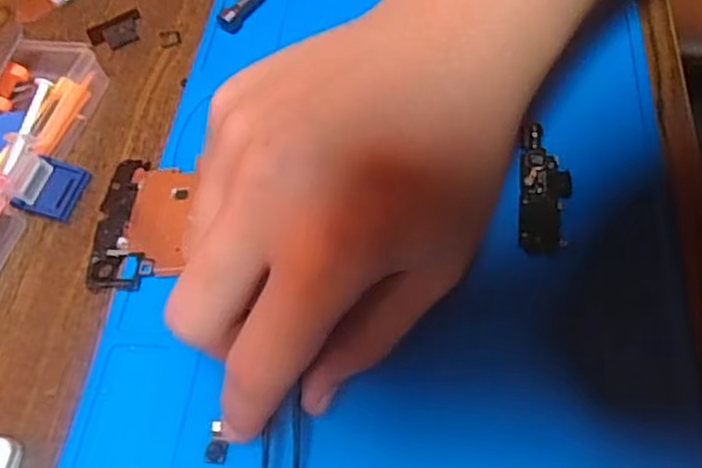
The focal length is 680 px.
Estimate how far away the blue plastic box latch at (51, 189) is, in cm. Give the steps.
Edge pixels: (66, 163), (36, 215)
Real size ≈ 2.8 cm
Size in the image = sqrt((66 - 36)^2 + (215 - 163)^2) = 60 px
Distance = focal length * real size / size in the image = 680 * 2.8 / 60 = 31.7 cm
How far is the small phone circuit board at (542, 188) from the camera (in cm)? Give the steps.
Edge pixels: (539, 123), (535, 256)
Real size ≈ 5.8 cm
Size in the image = sqrt((539 - 535)^2 + (256 - 123)^2) = 133 px
Distance = focal length * real size / size in the image = 680 * 5.8 / 133 = 29.7 cm
